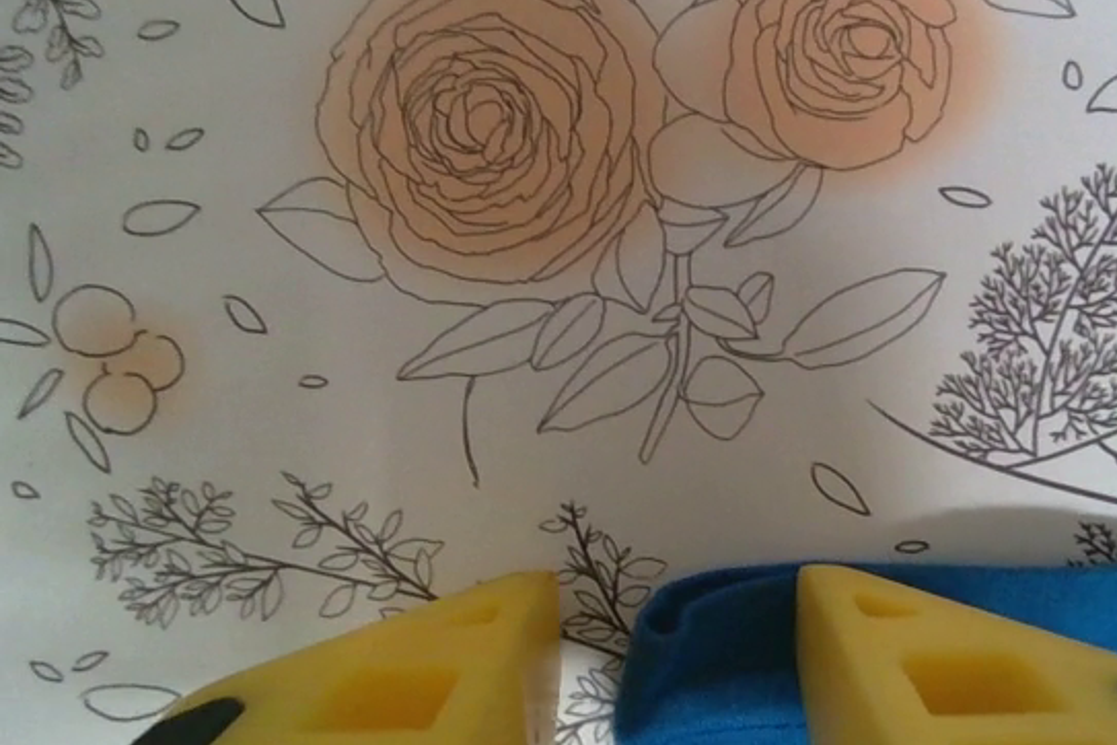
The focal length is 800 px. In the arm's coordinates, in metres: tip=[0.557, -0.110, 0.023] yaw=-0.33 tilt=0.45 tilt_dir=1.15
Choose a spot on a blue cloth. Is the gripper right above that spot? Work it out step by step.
Blue cloth: at (710, 715)
Spot straight below the gripper: (680, 603)
Gap right in the image: about 0.004 m
Gap up in the image: about -0.014 m
Image right, in the arm's axes = (cos(yaw), sin(yaw)) = (cos(-0.33), sin(-0.33)) = (0.946, -0.324)
Image up, in the arm's axes = (-sin(yaw), cos(yaw)) = (0.324, 0.946)
Move = gap right * image right + gap up * image up = 0.004 * (0.946, -0.324) + (-0.014) * (0.324, 0.946) = (-0.001, -0.015) m
Goal = tip + move = (0.557, -0.110) + (-0.001, -0.015) = (0.556, -0.125) m
Length of the move = sqrt((-0.001)^2 + (-0.015)^2) = 0.015 m
Lined up (within 0.02 m)? 0.015 < 0.02, so yes
